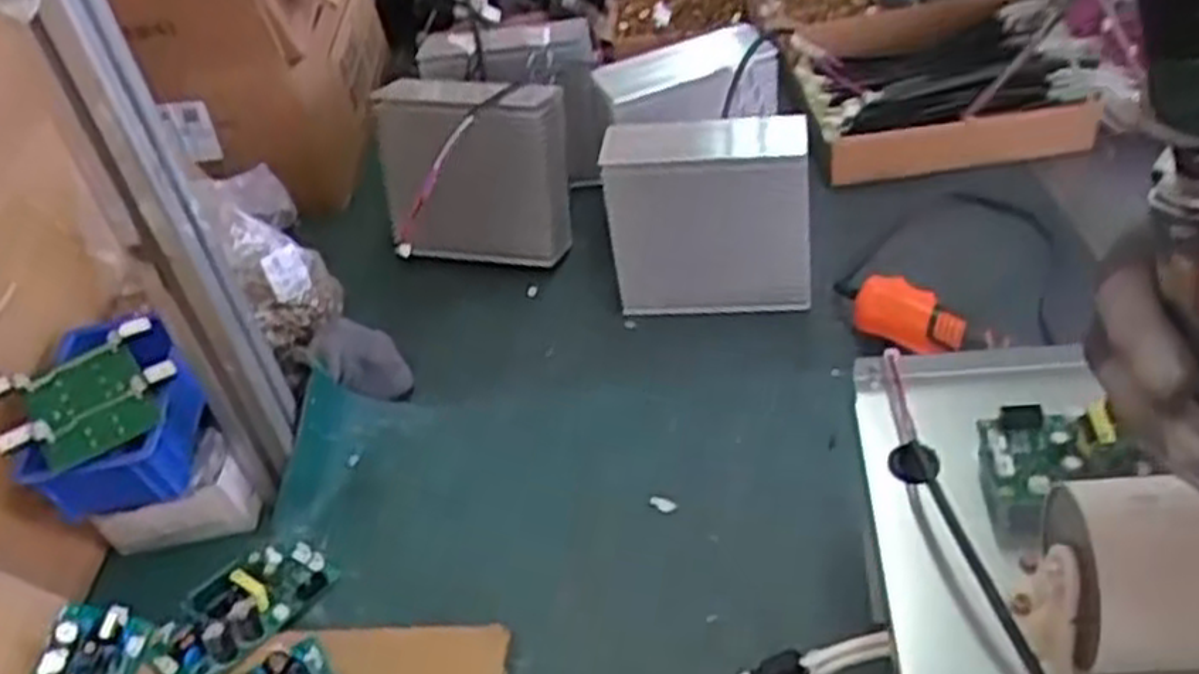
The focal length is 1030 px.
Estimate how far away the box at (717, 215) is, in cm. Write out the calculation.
Opposite edges: (605, 211), (810, 211)
Actual size ≈ 16.8 cm
Apparent size = 810 - 605 = 205 px
Distance = focal length × actual size / apparent size = 1030 × 16.8 / 205 = 84.4 cm
